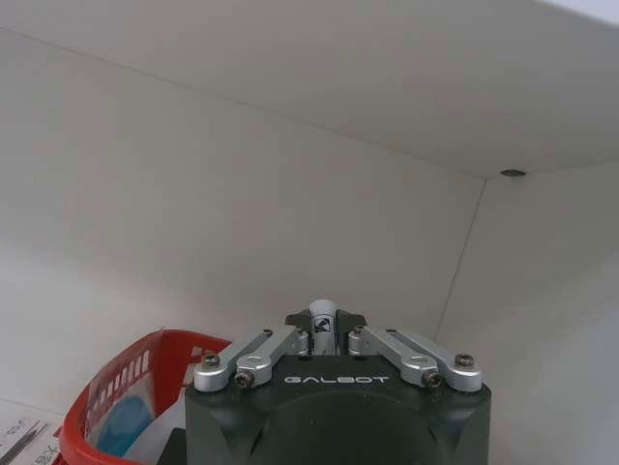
**Question:** Please identify which of the surface at (115, 416) and the surface at (358, 45) is nearest the camera.
[A] the surface at (358, 45)
[B] the surface at (115, 416)
**Answer:** A

**Question:** If you measured straight from the surface at (326, 80) to the red basket at (117, 383) with a ruler, what would you get?
[A] 9.5 inches
[B] 18.0 inches
**Answer:** A

**Question:** The surface at (326, 80) nearer to the lens than the surface at (148, 433)?
[A] No
[B] Yes
**Answer:** B

